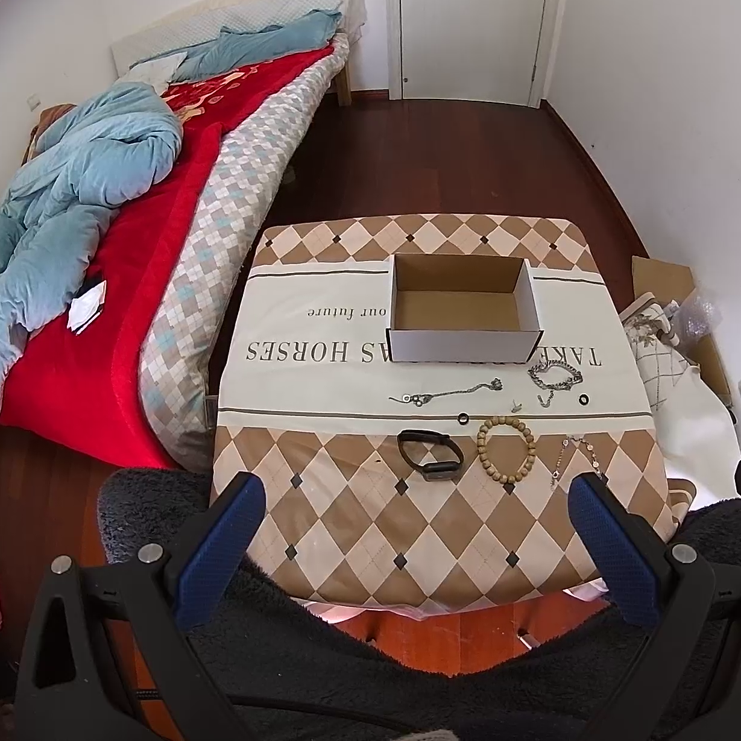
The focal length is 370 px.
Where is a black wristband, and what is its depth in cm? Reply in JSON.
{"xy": [443, 469], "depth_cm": 37.0}
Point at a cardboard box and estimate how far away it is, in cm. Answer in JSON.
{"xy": [457, 309], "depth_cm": 50.1}
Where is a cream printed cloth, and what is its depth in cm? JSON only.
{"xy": [353, 530], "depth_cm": 36.6}
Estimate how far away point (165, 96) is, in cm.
111.5
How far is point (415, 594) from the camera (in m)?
0.34
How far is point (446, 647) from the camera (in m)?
0.63
